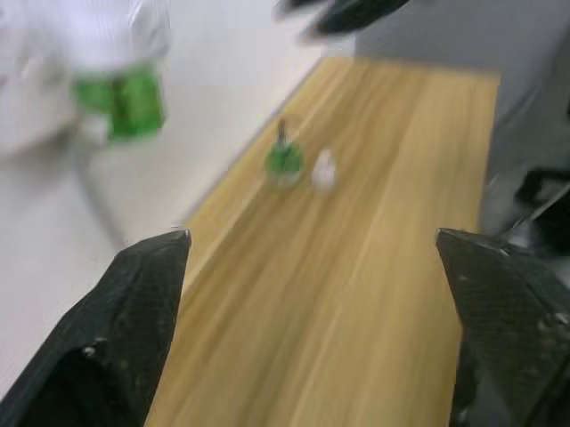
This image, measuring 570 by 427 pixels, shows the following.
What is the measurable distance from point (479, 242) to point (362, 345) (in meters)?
0.236

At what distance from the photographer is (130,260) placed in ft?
0.239

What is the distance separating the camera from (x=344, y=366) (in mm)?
284

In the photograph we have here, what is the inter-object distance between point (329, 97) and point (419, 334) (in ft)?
1.304

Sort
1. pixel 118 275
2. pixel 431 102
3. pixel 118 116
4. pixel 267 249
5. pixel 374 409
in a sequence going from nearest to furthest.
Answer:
pixel 118 275 < pixel 118 116 < pixel 374 409 < pixel 267 249 < pixel 431 102

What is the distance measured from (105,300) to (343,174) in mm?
395

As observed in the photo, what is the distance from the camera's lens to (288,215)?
40.3cm

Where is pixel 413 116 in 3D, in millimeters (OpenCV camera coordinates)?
(190, -140, 514)

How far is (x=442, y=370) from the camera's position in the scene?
0.905ft

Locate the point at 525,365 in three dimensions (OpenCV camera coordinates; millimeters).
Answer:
(46, 29, 66)

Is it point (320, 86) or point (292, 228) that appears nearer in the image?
point (292, 228)

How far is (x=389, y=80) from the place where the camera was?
59.1 centimetres

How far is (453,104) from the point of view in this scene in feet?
1.731

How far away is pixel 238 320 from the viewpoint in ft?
1.048

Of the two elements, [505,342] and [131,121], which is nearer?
[505,342]

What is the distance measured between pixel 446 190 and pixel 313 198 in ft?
0.503

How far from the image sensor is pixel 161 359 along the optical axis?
76 mm

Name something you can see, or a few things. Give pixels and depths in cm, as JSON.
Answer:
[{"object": "small green bottle", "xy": [285, 161], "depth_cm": 42.7}]
